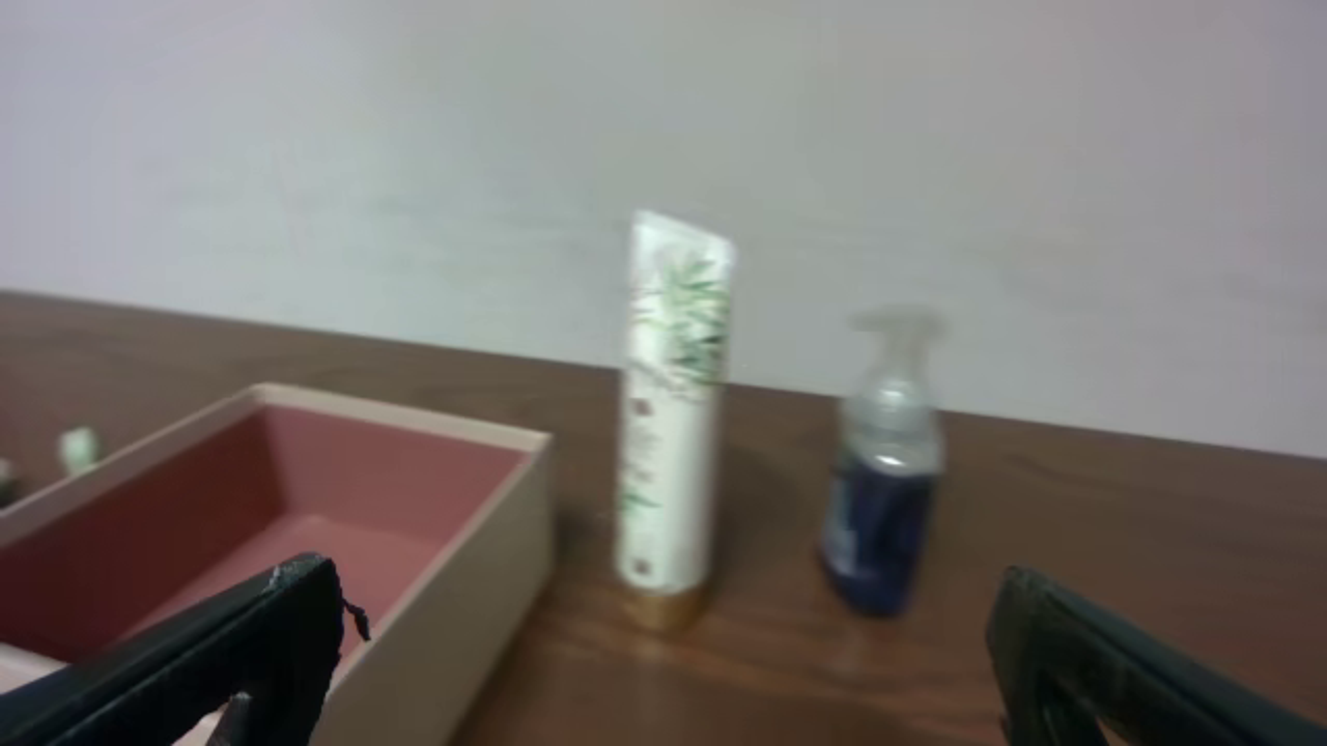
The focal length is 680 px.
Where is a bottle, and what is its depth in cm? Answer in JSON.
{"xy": [892, 454], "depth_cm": 34.1}
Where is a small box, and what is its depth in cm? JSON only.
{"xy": [399, 488], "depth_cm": 39.8}
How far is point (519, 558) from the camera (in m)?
0.338
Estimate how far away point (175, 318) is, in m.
0.739
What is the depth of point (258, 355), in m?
0.660
